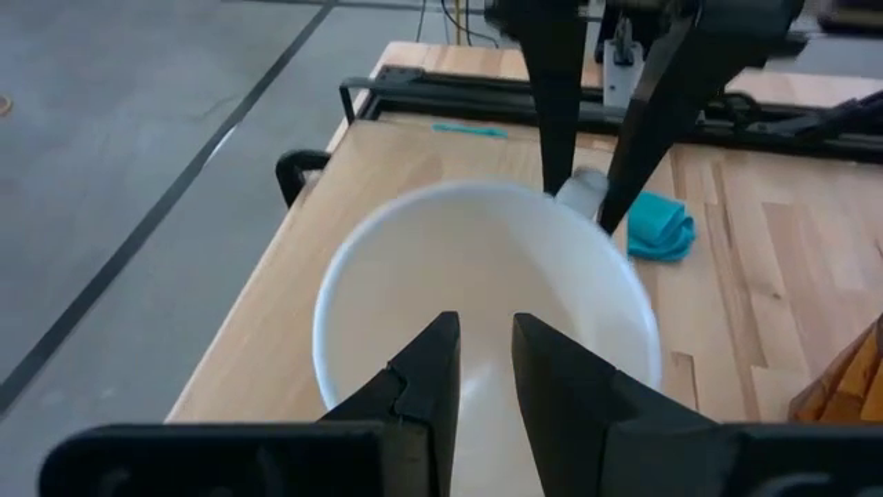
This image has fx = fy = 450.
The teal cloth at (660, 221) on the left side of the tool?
No.
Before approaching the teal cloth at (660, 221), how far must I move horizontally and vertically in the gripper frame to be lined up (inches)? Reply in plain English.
In the gripper frame, pointing the fingers straight at the teal cloth at (660, 221) calls for a shift of 7.5 in right and 2.4 in down.
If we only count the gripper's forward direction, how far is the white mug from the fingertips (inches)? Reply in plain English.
The approach depth from the fingertips to the white mug is about 1.5 in.
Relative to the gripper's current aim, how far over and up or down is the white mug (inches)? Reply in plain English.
To point right at the white mug, I need to shift 0.1 in right and 0.3 in up.
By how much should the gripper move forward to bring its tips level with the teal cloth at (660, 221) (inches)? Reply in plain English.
The gripper's remaining advance to be level with the teal cloth at (660, 221) is 12.2 in.
